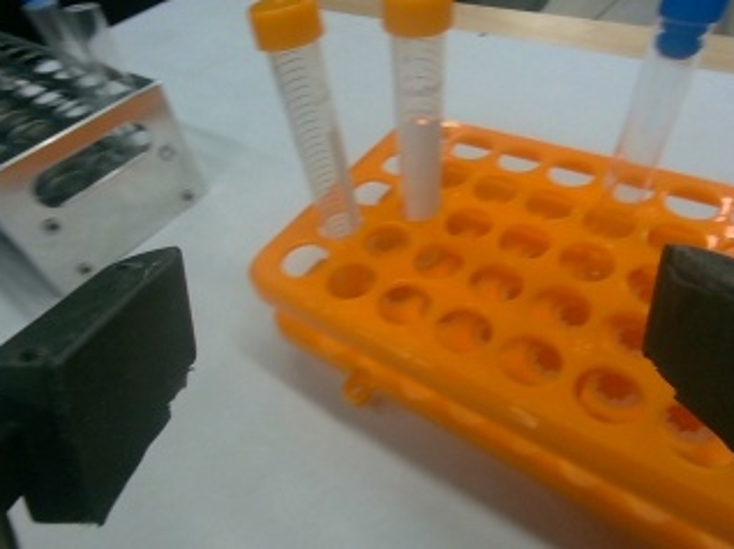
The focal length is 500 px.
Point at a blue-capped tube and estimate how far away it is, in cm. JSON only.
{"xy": [670, 88], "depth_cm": 14.5}
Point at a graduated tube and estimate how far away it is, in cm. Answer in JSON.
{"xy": [287, 21], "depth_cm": 14.2}
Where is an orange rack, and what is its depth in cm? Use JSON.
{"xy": [474, 310], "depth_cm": 16.1}
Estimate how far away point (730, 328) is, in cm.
7.2
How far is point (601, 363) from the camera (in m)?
0.141
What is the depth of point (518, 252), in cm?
18.2
